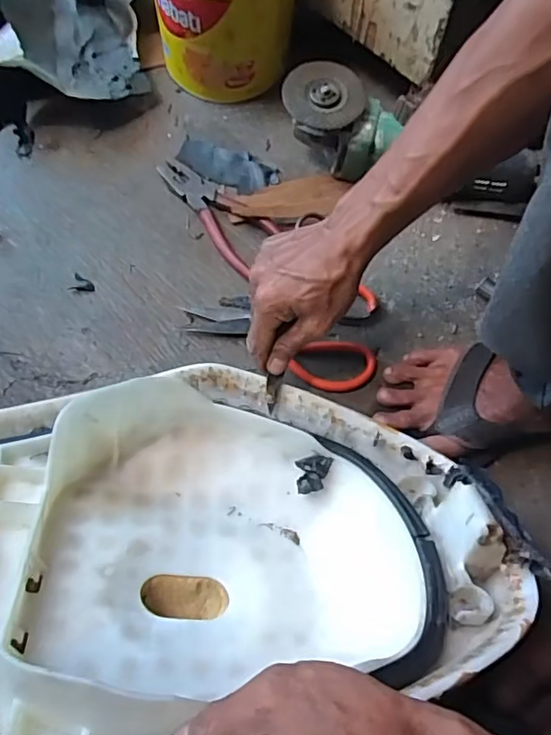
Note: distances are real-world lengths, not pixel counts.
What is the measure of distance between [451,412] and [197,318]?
25.9cm

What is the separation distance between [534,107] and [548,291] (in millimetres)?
146

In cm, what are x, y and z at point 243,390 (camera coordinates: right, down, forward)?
(-2.9, 2.1, 50.3)

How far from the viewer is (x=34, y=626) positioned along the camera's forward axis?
1.195 feet

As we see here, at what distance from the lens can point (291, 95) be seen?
55.8 centimetres

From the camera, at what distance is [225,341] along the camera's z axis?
1.841 ft

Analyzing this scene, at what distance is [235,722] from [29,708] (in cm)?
11.5

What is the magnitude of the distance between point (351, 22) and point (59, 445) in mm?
521

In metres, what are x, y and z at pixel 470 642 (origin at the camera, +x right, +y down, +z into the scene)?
(0.124, 0.176, 0.355)

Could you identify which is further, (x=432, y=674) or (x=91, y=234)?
(x=91, y=234)

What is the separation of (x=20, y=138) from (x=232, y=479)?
17.48 inches

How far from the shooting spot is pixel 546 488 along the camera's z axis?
0.531m

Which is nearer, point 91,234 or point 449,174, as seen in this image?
point 449,174

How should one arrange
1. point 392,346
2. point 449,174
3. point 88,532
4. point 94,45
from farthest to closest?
1. point 94,45
2. point 392,346
3. point 88,532
4. point 449,174

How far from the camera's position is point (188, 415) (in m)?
0.491

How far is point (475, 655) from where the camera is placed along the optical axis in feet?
1.096

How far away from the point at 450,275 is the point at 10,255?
0.462 metres

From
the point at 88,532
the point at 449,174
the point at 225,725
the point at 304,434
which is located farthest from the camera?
the point at 304,434

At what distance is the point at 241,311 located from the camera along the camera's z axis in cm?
56.7

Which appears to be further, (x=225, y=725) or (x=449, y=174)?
(x=449, y=174)

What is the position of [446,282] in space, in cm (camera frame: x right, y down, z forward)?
(17.8, -8.8, 59.4)

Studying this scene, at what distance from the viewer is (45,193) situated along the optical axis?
2.008ft

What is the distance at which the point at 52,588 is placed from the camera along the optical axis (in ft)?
1.290
